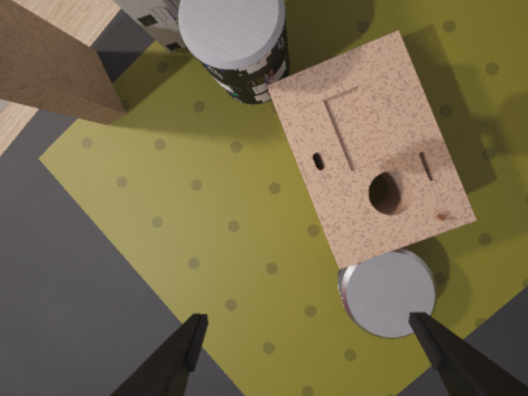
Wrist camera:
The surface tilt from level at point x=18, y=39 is 90 degrees.
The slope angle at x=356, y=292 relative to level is 0 degrees.
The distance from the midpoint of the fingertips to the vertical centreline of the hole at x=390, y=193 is 8.0 cm.
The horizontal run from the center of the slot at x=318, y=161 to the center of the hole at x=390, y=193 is 6.2 cm.
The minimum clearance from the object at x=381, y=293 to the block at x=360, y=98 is 0.5 cm.
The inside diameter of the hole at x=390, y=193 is 3.5 cm.
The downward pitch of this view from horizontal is 81 degrees.
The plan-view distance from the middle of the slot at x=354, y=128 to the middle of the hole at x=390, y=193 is 5.9 cm.
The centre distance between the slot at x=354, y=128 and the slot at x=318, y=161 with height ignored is 3.8 cm.
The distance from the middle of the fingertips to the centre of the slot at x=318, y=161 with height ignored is 6.6 cm.
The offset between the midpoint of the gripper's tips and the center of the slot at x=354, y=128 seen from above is 10.0 cm.
